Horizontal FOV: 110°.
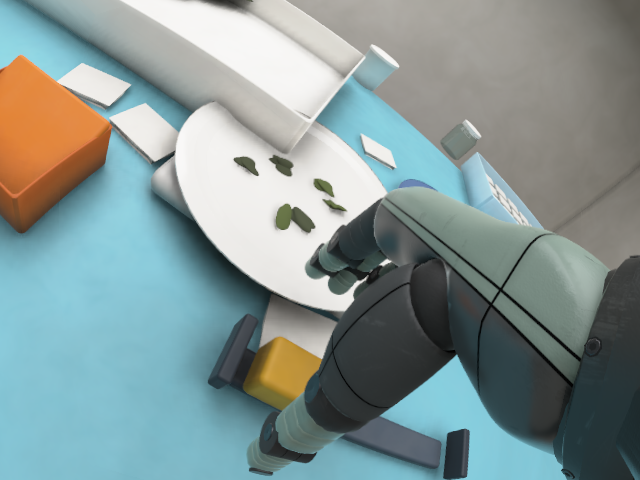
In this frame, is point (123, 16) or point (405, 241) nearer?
point (405, 241)

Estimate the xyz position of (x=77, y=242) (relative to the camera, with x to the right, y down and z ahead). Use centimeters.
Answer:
(-20.4, 0.2, 22.9)

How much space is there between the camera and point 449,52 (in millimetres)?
1930

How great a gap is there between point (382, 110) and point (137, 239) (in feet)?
2.516

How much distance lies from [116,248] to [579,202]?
126.78 inches

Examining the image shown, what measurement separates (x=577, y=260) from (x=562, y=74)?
8.740ft

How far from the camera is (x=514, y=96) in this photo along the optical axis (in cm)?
197.7

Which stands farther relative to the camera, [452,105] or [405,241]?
[452,105]

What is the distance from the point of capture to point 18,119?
0.659 feet

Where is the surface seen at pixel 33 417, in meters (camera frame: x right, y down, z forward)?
(-0.192, 0.119, 0.141)

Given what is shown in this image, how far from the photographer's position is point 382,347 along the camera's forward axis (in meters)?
0.091

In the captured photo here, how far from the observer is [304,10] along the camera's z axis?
6.477ft

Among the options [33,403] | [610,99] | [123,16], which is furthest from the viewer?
[610,99]

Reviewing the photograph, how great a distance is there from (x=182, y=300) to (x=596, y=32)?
9.258 ft

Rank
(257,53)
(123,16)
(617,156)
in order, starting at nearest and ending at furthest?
1. (123,16)
2. (257,53)
3. (617,156)

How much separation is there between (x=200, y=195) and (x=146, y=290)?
0.320ft

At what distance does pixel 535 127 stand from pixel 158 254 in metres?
2.671

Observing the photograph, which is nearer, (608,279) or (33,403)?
(608,279)

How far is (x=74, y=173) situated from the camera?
0.761 feet

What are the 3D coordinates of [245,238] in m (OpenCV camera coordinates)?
(-0.068, -0.001, 0.297)

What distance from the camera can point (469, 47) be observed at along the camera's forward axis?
1863mm

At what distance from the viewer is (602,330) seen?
45mm

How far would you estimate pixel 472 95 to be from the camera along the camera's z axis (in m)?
2.077
